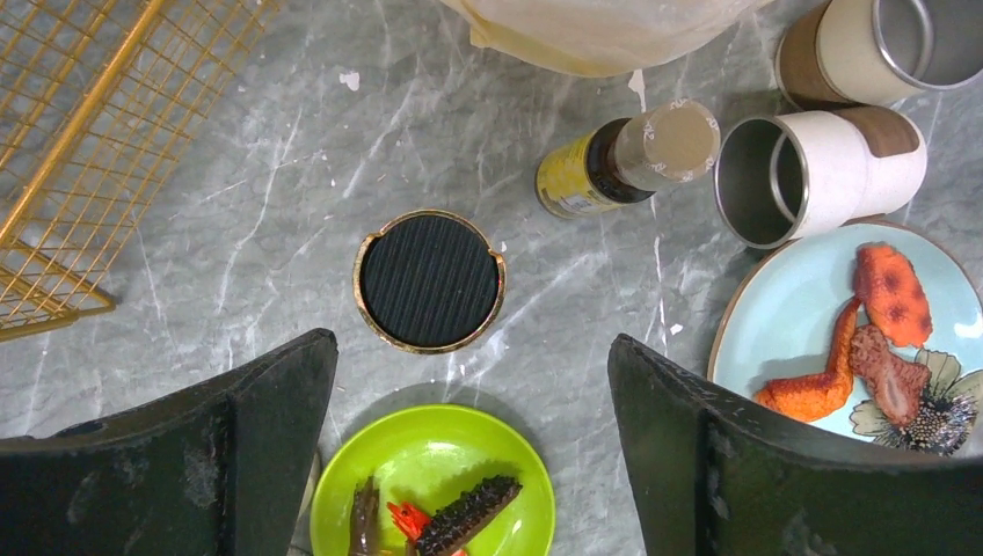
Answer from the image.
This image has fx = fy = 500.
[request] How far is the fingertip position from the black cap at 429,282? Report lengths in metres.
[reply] 0.022 m
